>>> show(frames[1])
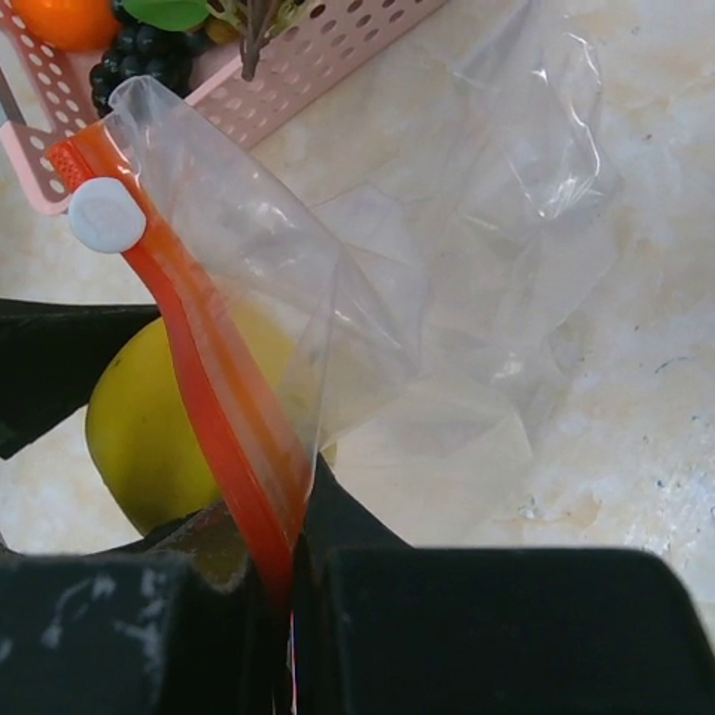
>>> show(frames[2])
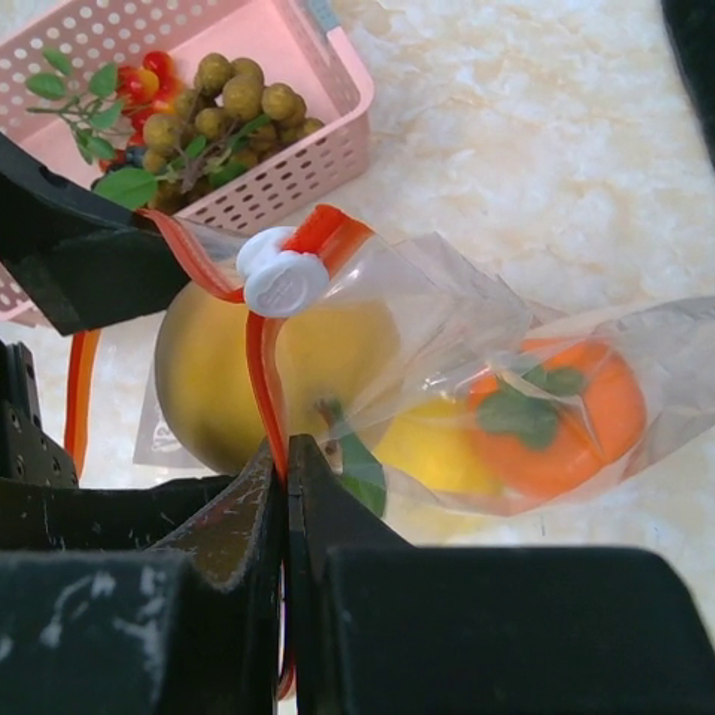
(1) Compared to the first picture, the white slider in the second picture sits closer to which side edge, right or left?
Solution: right
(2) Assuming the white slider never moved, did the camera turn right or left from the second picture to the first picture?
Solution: right
